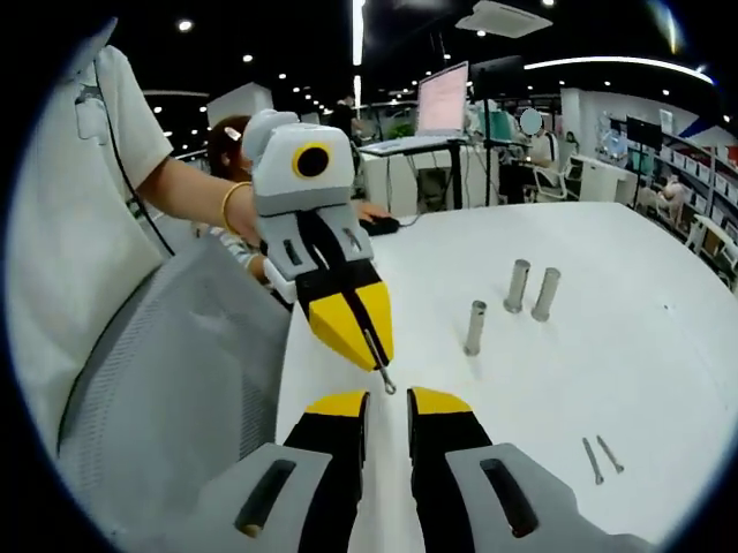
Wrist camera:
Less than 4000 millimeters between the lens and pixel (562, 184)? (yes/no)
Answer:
yes
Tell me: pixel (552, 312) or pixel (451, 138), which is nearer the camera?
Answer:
pixel (552, 312)
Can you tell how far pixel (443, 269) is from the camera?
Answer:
363 millimeters
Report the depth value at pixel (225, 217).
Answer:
214 millimeters
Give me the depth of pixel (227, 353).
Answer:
222 millimeters
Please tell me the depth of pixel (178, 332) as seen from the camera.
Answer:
173 millimeters
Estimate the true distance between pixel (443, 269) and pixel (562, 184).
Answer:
2162 millimeters
